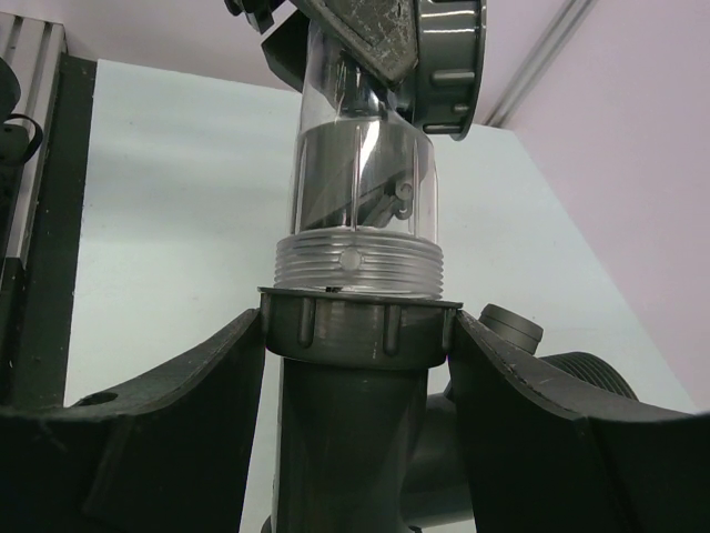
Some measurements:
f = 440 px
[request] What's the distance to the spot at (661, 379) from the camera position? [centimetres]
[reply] 56 centimeters
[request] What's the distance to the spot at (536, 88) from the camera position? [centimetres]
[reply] 80 centimeters
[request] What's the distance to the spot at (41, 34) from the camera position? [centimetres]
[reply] 53 centimeters
